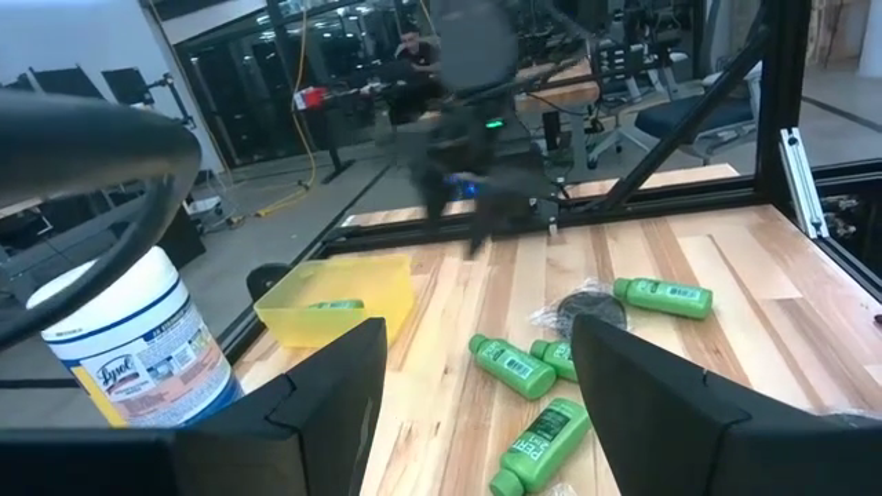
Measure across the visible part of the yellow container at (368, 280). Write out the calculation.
Actual size ≈ 20.7 cm
Edges: (256, 302), (414, 299)
Size in pixels = sqrt((414 - 256)^2 + (302 - 299)^2) = 158 px
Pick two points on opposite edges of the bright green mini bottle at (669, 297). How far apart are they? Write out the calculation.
Actual size ≈ 10.3 cm
Edges: (613, 286), (712, 306)
Size in pixels = sqrt((712 - 613)^2 + (306 - 286)^2) = 101 px
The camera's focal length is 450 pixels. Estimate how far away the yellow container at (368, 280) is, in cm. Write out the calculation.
Depth = focal length * actual size / size in pixels = 450 * 20.7 / 158 = 59.0 cm
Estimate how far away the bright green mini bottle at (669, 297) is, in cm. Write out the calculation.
Depth = focal length * actual size / size in pixels = 450 * 10.3 / 101 = 45.9 cm
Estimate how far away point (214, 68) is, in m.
4.72
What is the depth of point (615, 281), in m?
0.53
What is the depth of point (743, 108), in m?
2.16
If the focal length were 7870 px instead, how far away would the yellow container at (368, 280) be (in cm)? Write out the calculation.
Depth = focal length * actual size / size in pixels = 7870 * 20.7 / 158 = 1031.1 cm
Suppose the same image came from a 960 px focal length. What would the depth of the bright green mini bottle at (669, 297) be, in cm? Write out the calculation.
Depth = focal length * actual size / size in pixels = 960 * 10.3 / 101 = 97.9 cm
